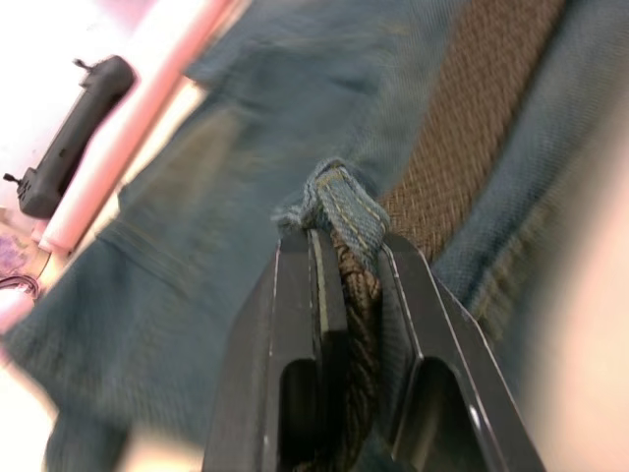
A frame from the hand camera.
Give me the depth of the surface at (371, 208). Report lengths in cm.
9 cm

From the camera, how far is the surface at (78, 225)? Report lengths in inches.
16 in

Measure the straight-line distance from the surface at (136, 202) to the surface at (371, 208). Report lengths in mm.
206 mm

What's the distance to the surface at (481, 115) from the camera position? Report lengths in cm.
11 cm

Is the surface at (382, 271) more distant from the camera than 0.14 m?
nope

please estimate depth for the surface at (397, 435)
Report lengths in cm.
6 cm

